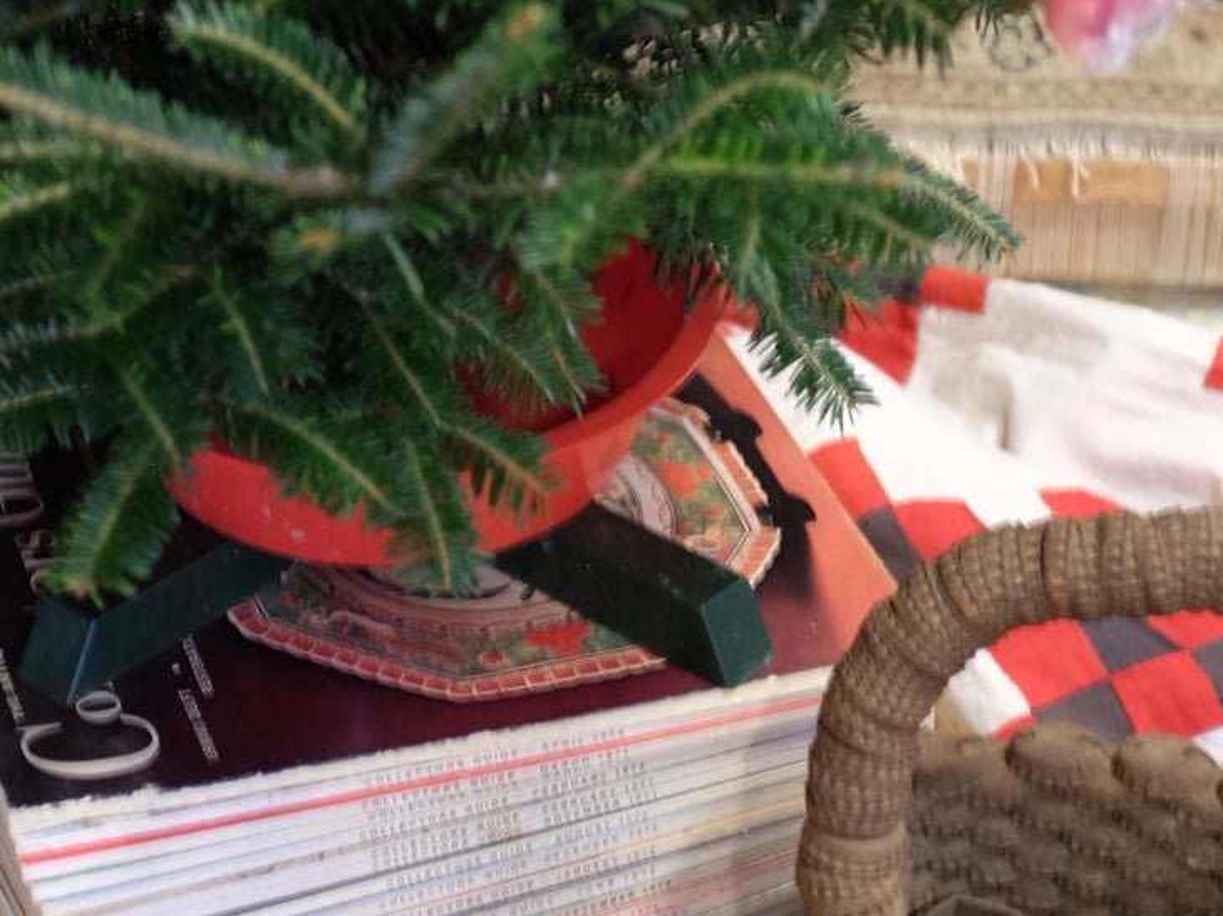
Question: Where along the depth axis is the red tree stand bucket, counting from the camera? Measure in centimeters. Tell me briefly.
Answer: Close to 92.4 cm.

